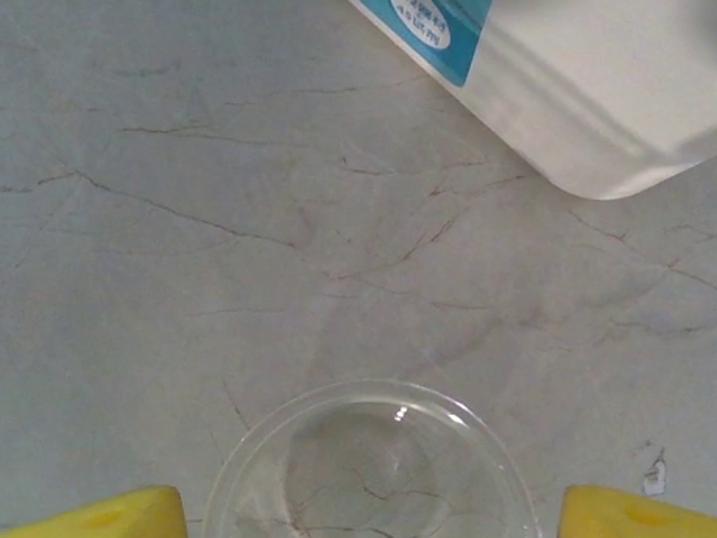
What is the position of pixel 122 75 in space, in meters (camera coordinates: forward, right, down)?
(0.162, -0.062, -0.051)

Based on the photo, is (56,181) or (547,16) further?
(56,181)

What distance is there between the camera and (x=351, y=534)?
5.57 inches

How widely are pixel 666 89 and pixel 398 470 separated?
0.099 m

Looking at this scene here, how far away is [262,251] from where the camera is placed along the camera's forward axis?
0.506ft

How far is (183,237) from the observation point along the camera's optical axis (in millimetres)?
154

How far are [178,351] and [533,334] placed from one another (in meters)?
0.088

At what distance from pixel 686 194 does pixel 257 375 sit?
121 mm

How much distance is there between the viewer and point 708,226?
0.159 metres

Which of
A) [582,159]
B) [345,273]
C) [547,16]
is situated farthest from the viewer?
[345,273]

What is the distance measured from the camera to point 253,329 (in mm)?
150

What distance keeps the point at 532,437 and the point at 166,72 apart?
0.132 m

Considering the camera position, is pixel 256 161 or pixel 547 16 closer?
pixel 547 16

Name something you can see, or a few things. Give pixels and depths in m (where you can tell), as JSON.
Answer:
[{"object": "beaker", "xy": [376, 506]}, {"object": "box", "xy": [625, 38], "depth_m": 0.090}, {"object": "table", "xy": [111, 225], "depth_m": 0.155}]

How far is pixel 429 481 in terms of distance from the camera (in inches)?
5.68

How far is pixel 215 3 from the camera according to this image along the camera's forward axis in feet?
0.549

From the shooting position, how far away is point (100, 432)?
5.69 inches

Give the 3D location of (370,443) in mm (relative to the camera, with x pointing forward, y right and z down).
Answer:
(146, 3, 42)
